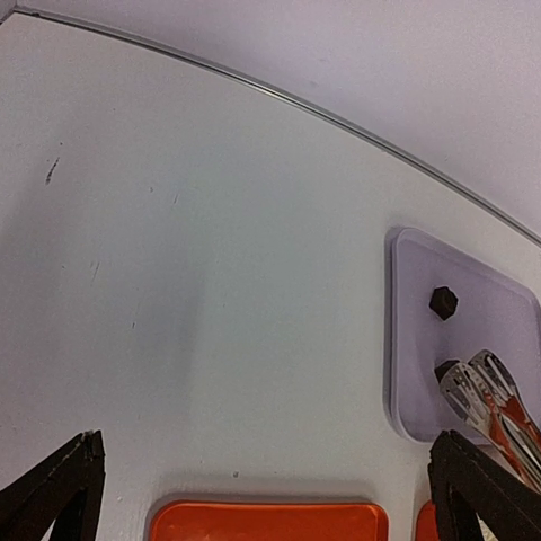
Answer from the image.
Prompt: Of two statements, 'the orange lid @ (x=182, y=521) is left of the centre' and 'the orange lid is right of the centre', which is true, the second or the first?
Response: the first

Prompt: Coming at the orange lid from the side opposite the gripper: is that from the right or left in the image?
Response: left

